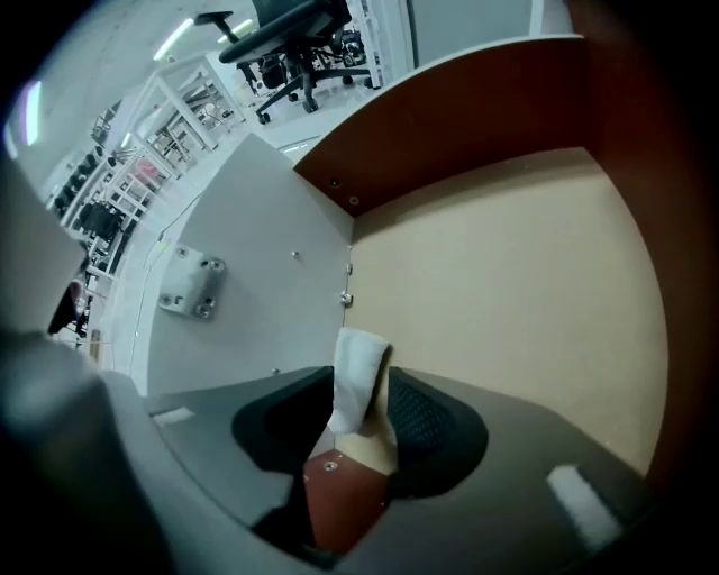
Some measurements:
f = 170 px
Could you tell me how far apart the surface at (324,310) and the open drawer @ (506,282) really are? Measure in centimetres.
14.8 cm
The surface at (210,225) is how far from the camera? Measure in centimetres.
9.1 cm
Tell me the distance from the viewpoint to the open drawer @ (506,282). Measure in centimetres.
9.2 cm
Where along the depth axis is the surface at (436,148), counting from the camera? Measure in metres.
0.115 m
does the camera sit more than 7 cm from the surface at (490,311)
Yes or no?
yes
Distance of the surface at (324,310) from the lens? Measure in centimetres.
15.7 cm
